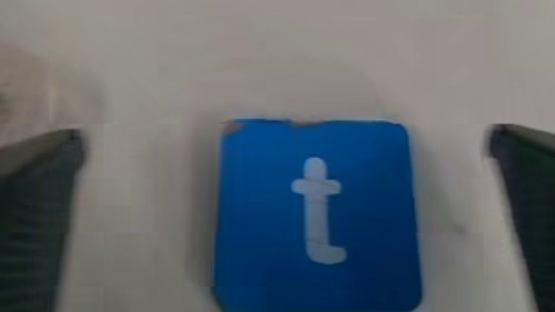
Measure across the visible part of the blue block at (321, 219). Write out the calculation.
Real size: about 3.0 cm
Edges: (219, 219), (414, 219)
Size in pixels = 414 - 219 = 195 px
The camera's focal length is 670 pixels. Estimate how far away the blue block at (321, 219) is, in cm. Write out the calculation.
Depth = focal length * real size / size in pixels = 670 * 3.0 / 195 = 10.3 cm
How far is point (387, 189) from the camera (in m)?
0.106
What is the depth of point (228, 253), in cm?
10.3
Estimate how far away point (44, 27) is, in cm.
13.2
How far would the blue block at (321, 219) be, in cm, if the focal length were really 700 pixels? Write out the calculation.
Depth = focal length * real size / size in pixels = 700 * 3.0 / 195 = 10.8 cm
